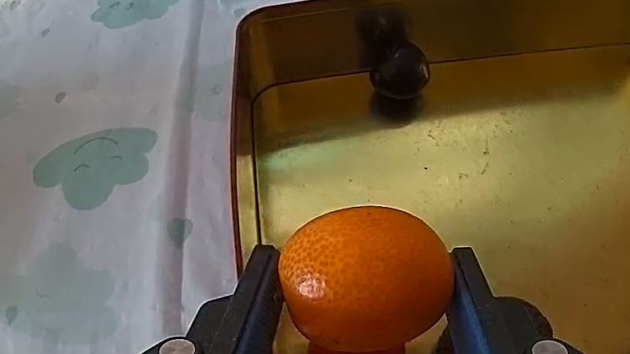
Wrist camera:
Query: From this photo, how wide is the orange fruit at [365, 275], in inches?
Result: 1.5 in.
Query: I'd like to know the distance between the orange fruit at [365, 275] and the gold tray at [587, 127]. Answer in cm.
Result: 16.9 cm.
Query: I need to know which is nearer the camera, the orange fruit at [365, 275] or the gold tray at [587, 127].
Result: The orange fruit.
